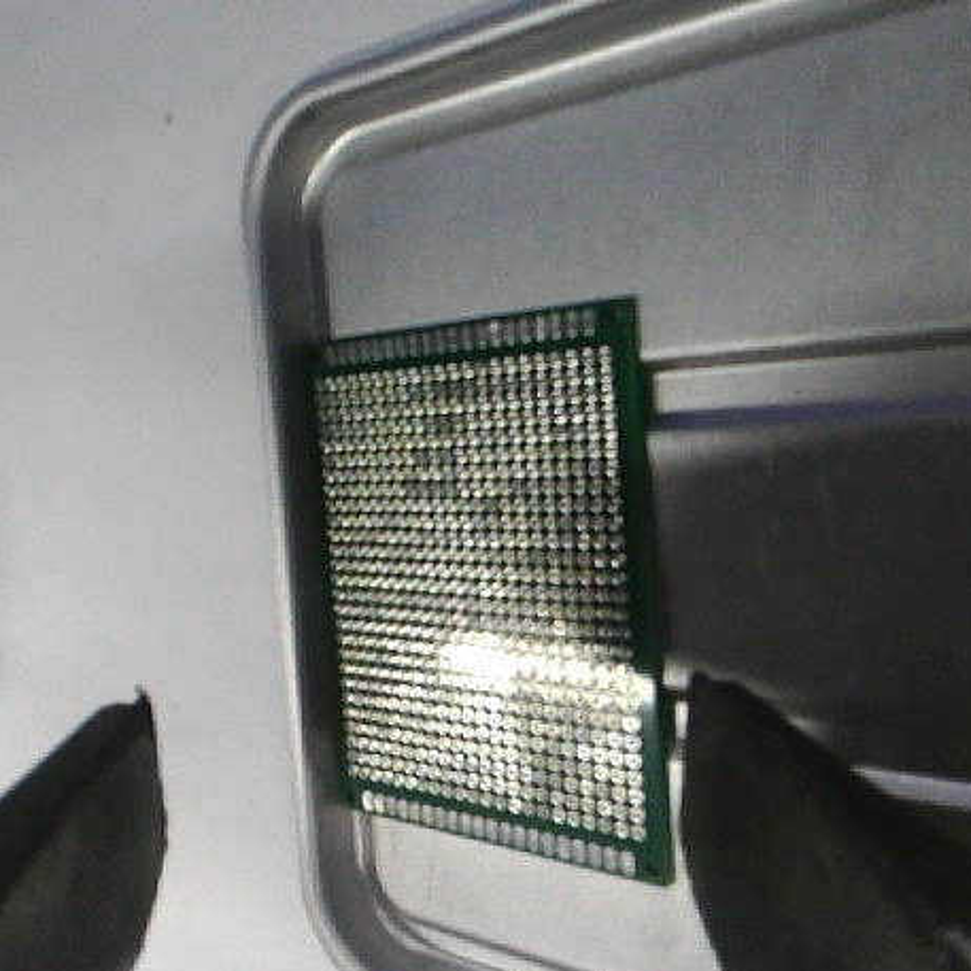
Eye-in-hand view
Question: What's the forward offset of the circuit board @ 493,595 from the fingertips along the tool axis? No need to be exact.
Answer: 4cm

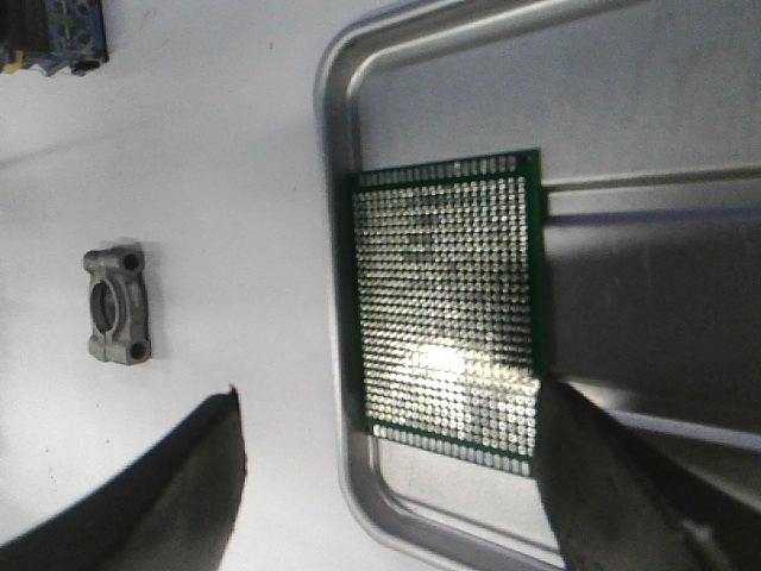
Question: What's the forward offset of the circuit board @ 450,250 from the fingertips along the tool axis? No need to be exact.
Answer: 5cm

